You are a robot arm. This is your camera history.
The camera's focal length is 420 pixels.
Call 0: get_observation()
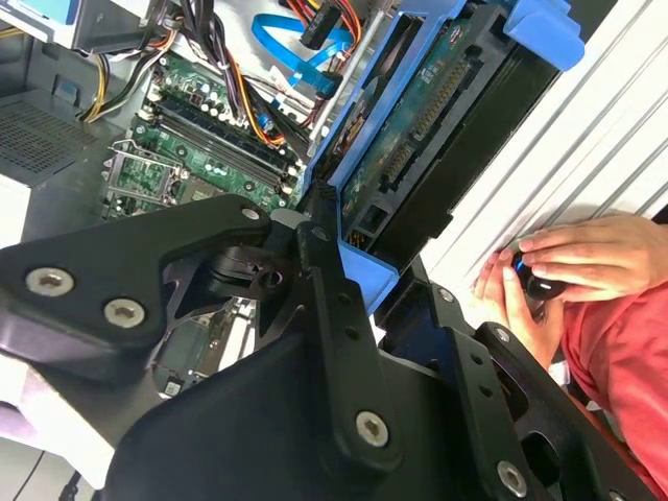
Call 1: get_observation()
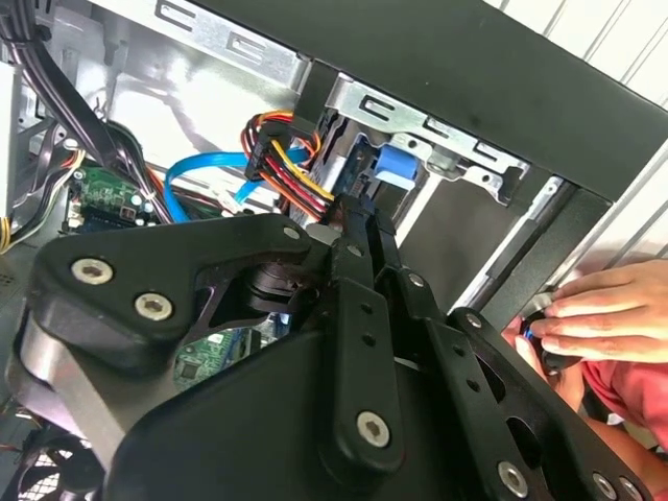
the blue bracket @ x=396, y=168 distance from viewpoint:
165 millimeters.
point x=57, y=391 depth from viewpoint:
71 millimeters.
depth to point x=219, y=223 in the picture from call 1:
98 millimeters.
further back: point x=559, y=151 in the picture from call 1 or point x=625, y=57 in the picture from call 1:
Point x=625, y=57 in the picture from call 1.
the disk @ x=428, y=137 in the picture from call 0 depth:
113 millimeters.
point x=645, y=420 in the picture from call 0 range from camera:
585 millimeters.
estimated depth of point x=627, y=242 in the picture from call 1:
396 millimeters.
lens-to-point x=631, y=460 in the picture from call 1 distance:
593 millimeters.
